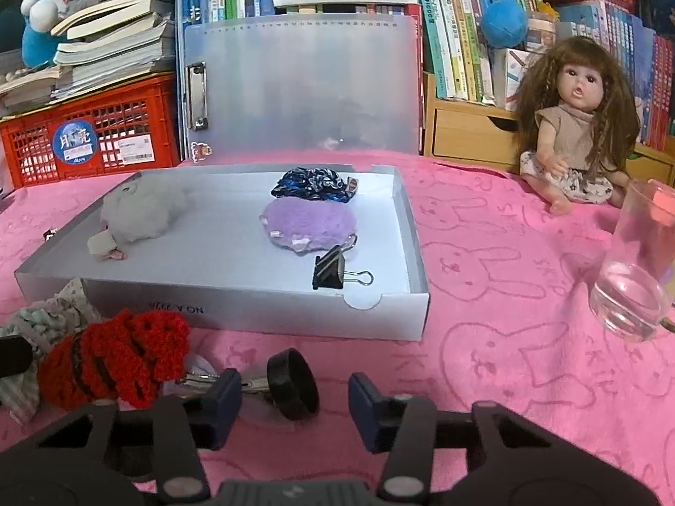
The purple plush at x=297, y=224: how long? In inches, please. Roughly 2.8 inches
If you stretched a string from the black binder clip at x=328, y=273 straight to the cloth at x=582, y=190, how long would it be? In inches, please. Roughly 15.1 inches
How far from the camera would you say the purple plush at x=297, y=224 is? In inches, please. Roughly 11.1 inches
